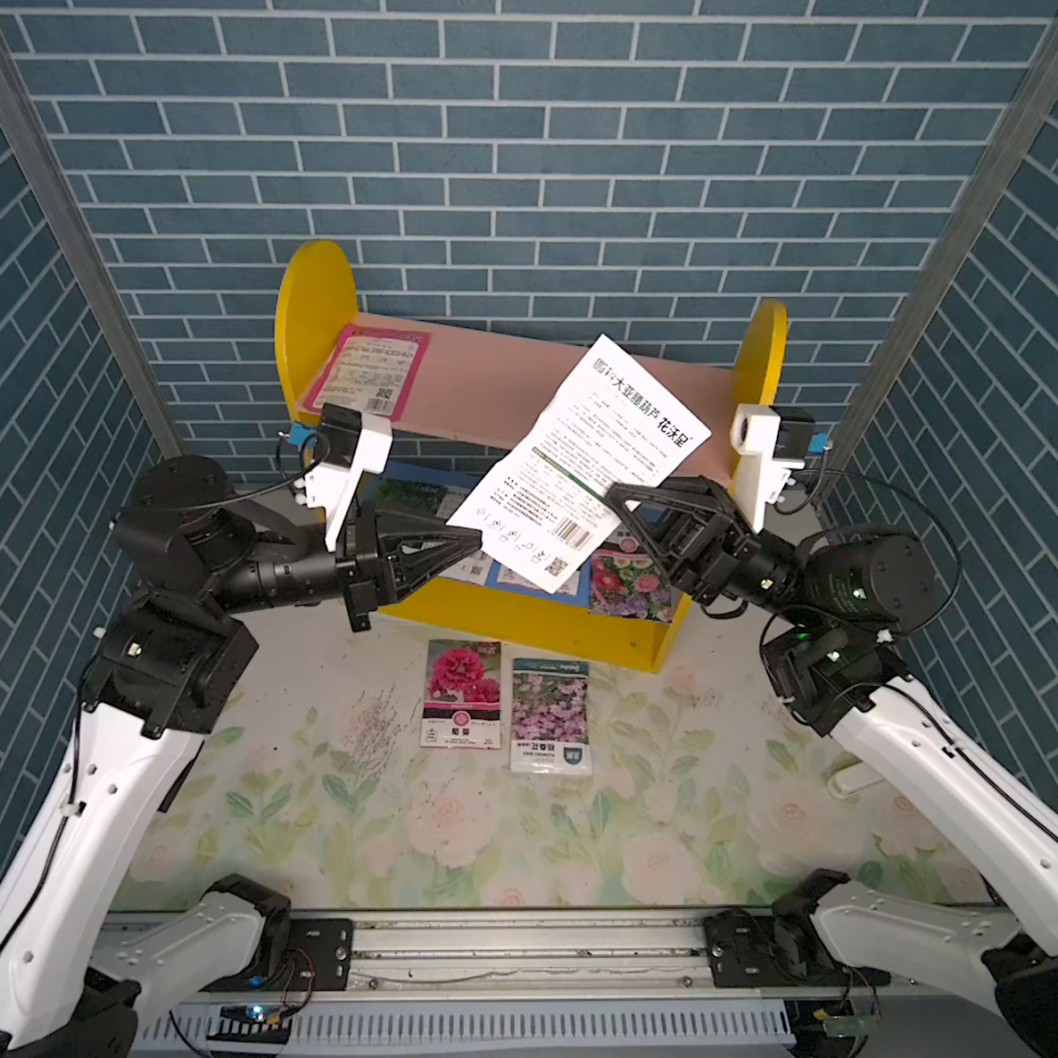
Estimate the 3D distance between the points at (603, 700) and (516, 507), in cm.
56.4
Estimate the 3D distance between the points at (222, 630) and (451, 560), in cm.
16.6
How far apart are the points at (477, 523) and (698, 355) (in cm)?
72.4
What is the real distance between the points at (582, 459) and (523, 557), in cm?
8.7
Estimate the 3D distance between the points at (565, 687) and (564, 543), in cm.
50.5
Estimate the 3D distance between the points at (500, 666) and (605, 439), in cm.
58.8
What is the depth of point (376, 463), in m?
0.425
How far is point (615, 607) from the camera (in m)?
0.892
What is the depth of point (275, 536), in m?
0.463
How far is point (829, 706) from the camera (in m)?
0.502
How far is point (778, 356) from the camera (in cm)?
61.9
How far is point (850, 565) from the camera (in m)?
0.450
